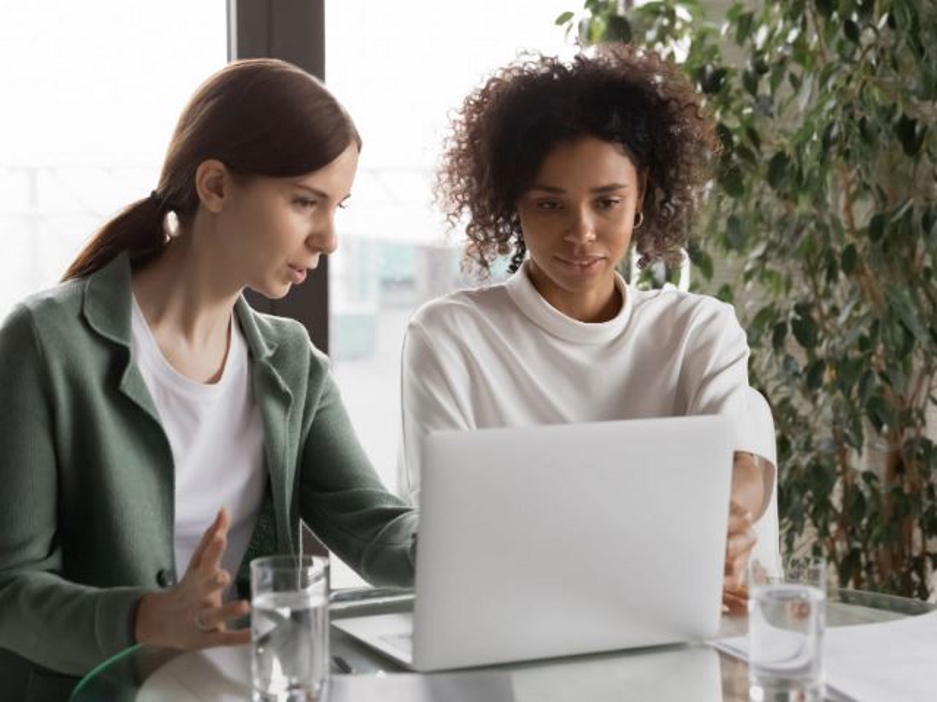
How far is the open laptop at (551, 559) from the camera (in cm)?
141.1
